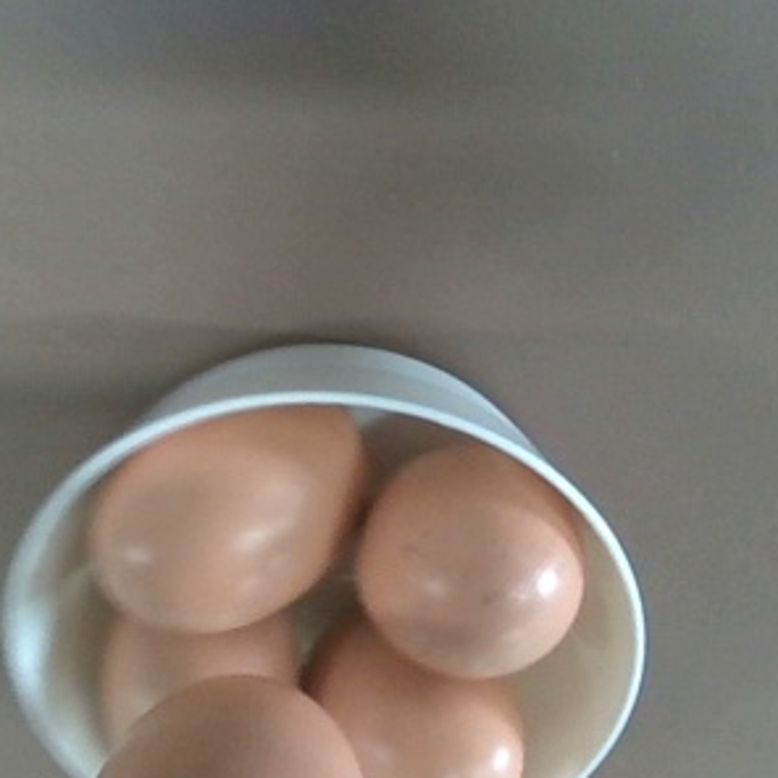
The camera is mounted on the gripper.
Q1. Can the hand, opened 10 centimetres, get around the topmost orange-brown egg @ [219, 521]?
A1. yes

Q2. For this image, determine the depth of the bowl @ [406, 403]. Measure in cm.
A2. 16.8

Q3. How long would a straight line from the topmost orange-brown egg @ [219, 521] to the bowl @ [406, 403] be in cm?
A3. 3.7

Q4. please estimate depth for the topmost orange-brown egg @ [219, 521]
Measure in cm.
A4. 17.1

